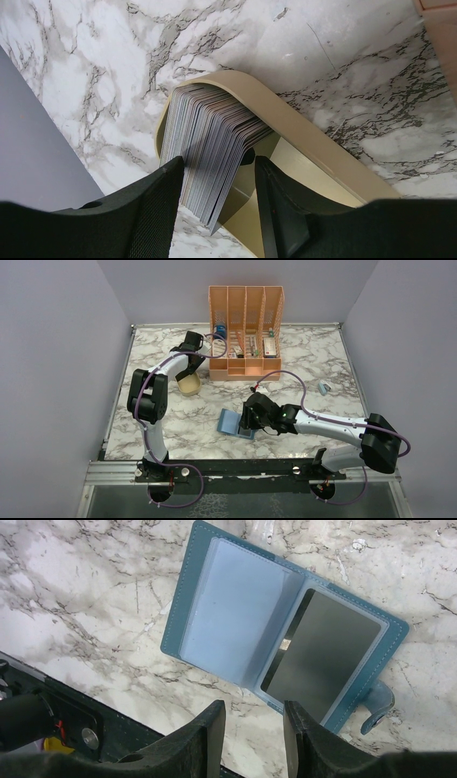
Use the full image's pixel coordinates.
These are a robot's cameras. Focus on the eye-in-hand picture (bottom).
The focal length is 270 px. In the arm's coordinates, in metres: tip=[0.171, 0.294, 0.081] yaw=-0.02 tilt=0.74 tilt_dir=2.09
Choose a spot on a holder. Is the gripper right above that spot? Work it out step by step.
Holder: at (238, 614)
Going straight down, the gripper lands at: (291, 678)
Error right in the picture: about -0.036 m
Error up in the picture: about 0.046 m
Picture right, in the arm's axes = (cos(yaw), sin(yaw)) = (cos(-0.02), sin(-0.02)) = (1.000, -0.020)
Picture up, in the arm's axes = (-sin(yaw), cos(yaw)) = (0.020, 1.000)
Move = error right * picture right + error up * picture up = -0.036 * (1.000, -0.020) + 0.046 * (0.020, 1.000) = (-0.035, 0.047) m
Goal = tip + move = (0.171, 0.294) + (-0.035, 0.047) = (0.136, 0.341) m
Length of the move = sqrt((-0.035)^2 + 0.047^2) = 0.059 m
Lined up (within 0.02 m)? 0.059 >= 0.02, so no
